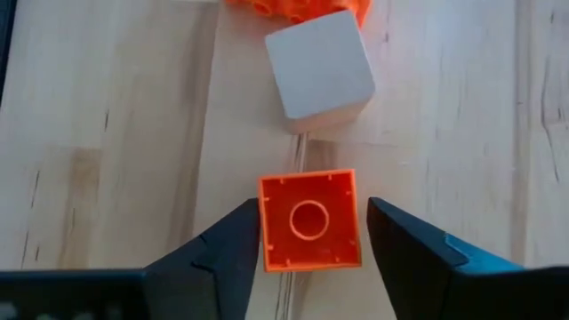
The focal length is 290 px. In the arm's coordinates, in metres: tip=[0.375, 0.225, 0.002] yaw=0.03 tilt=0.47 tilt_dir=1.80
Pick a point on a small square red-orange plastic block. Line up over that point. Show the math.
Small square red-orange plastic block: pixel (307, 200)
Where the gripper would land: (317, 209)
Gap right in the image ≈ -0.003 m
Gap up in the image ≈ 0.004 m
Image right, in the arm's axes = (cos(yaw), sin(yaw)) = (cos(0.03), sin(0.03)) = (1.000, 0.030)
Image up, in the arm's axes = (-sin(yaw), cos(yaw)) = (-0.030, 1.000)
Move = gap right * image right + gap up * image up = -0.003 * (1.000, 0.030) + 0.004 * (-0.030, 1.000) = (-0.003, 0.004) m
Goal = tip + move = (0.375, 0.225) + (-0.003, 0.004) = (0.372, 0.229) m
Distance to move = sqrt((-0.003)^2 + 0.004^2) = 0.005 m
Lined up already (within 0.02 m)? 0.005 < 0.02, so yes
